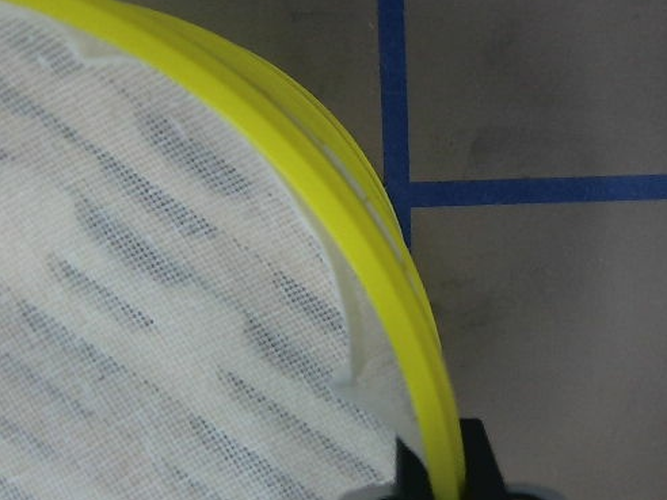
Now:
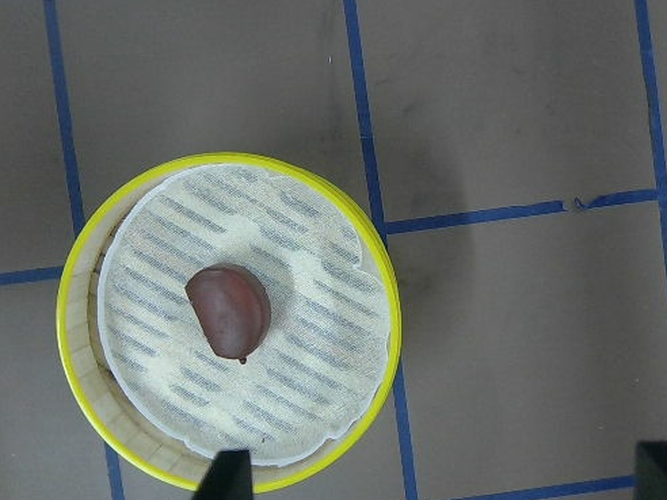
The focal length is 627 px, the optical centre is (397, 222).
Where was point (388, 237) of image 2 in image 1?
[413, 215]
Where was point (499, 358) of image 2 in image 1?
[606, 466]
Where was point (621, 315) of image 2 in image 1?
out of view
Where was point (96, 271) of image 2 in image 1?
out of view
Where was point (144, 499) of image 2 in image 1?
out of view
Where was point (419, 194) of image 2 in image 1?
[491, 129]
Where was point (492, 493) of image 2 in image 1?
out of view
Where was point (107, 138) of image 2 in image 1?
out of view
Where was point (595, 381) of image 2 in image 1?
out of view
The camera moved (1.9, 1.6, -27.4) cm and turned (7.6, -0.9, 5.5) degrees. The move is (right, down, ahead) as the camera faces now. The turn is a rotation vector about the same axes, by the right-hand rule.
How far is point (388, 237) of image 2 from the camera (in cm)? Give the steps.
Same point in image 1: (413, 215)
Lens distortion: small
Corrected for the turn = (413, 215) rotated by (-7.6, 0.9, -5.5) degrees = (426, 296)
Shift in y = 296 - 237 = 59 px
Pixels from centre = 296 - 222 = 74 px
Depth = (focal length * move down - pixels from centre * move ahead) / shift = (627 * 1.6 - 74 * (-27.4)) / 59 = (1003.2 - (-2027.6)) / 59 = 3030.8 / 59 = 51.4 cm
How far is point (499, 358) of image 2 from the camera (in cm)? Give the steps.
Same point in image 1: (606, 466)
Lens distortion: small
Corrected for the turn = (606, 466) rotated by (-7.6, 0.9, -5.5) degrees = (659, 545)
Shift in y = 545 - 358 = 187 px
Pixels from centre = 545 - 222 = 323 px
Depth = (focal length * move down - pixels from centre * move ahead) / shift = (627 * 1.6 - 323 * (-27.4)) / 187 = (1003.2 - (-8850.2)) / 187 = 9853.4 / 187 = 52.7 cm
